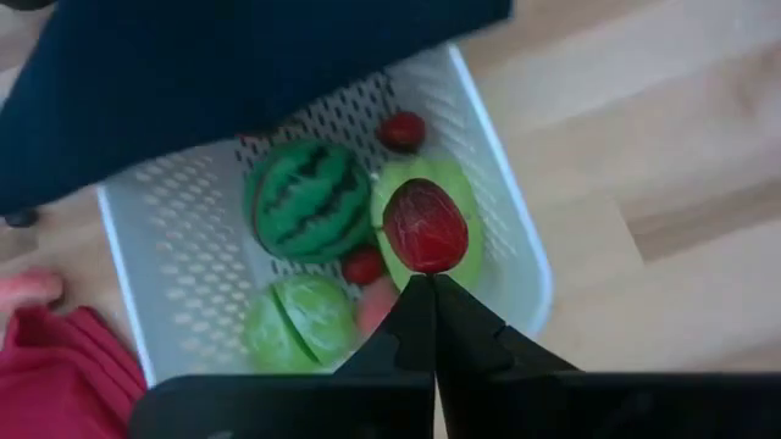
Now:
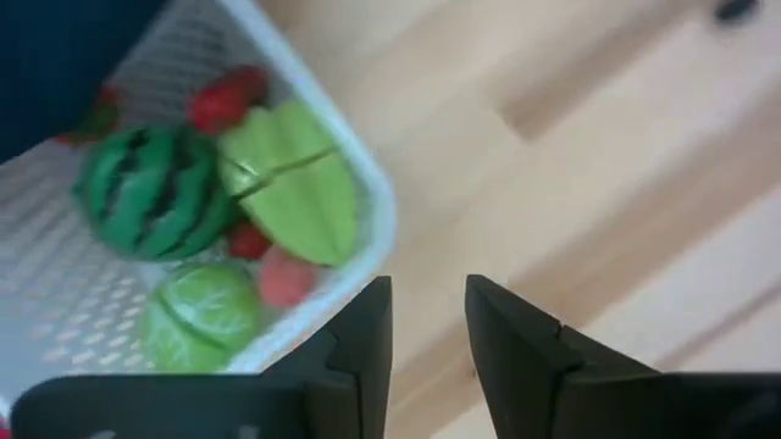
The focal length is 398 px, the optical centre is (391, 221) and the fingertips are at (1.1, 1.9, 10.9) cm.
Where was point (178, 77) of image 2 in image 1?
[353, 109]
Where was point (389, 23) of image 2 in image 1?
[540, 117]
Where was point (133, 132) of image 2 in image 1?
[317, 145]
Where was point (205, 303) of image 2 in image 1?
[315, 315]
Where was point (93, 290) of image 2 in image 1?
[214, 266]
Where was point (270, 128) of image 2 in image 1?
[425, 177]
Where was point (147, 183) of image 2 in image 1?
[316, 191]
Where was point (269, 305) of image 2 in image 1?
[363, 335]
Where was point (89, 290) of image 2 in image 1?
[212, 265]
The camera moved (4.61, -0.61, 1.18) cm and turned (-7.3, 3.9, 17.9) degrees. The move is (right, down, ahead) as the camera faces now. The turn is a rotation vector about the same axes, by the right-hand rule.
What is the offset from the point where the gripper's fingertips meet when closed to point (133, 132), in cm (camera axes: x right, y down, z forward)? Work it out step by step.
Match in image 1: (317, 145)
Lens distortion: small
Corrected for the turn = (317, 145) rotated by (7.3, -3.9, -17.9) degrees = (257, 122)
Parallax in x = 257 - 133 = 124 px
Pixels from centre = 257 - 391 = -134 px
Depth = (focal length * move right - pixels from centre * move ahead) / parallax = (398 * 4.61 - (-134) * 1.18) / 124 = (1834.78 - (-158.12)) / 124 = 1992.9 / 124 = 16.1 cm
Right of the camera = (x - centre x) * depth / focal length = (133 - 391) * 16.1 / 398 = -10.4 cm
Down from the camera = (y - centre y) * depth / focal length = (132 - 221) * 16.1 / 398 = -3.6 cm
From the fingertips = (right, down, depth) - fingertips = (-10.4, -3.6, 16.1) - (1.1, 1.9, 10.9) = (-11.5, -5.5, 5.2) cm
Between the fingers? no
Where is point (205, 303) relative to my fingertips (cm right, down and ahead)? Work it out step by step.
Match in image 1: (315, 315)
Lens distortion: small
Corrected for the turn = (315, 315) rotated by (7.3, -3.9, -17.9) degrees = (314, 287)
Parallax in x = 314 - 205 = 109 px
Pixels from centre = 314 - 391 = -77 px
Depth = (focal length * move right - pixels from centre * move ahead) / parallax = (398 * 4.61 - (-77) * 1.18) / 109 = (1834.78 - (-90.86)) / 109 = 1925.64 / 109 = 17.7 cm
Right of the camera = (x - centre x) * depth / focal length = (205 - 391) * 17.7 / 398 = -8.3 cm
Down from the camera = (y - centre y) * depth / focal length = (303 - 221) * 17.7 / 398 = 3.6 cm
From the fingertips = (right, down, depth) - fingertips = (-8.3, 3.6, 17.7) - (1.1, 1.9, 10.9) = (-9.4, 1.7, 6.8) cm
Between the fingers? no
